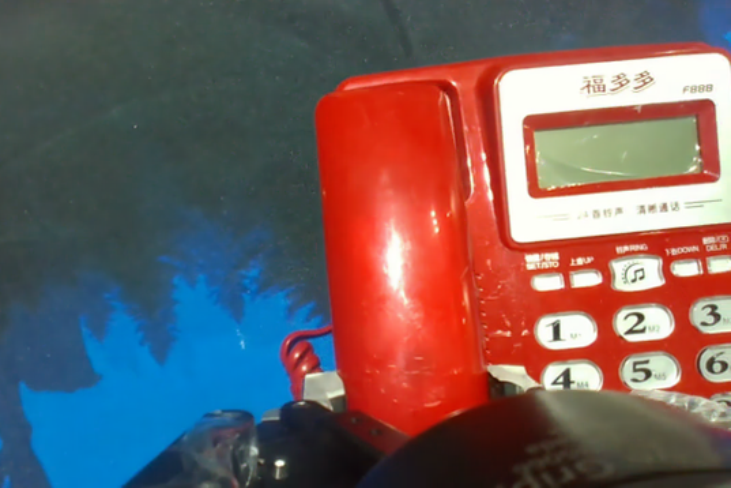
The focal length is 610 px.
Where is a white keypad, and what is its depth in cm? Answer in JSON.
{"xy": [641, 322], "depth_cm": 23.9}
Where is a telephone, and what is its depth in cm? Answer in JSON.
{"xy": [527, 169], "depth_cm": 24.2}
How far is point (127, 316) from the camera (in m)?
0.285
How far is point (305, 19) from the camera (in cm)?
31.9
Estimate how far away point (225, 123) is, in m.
0.307
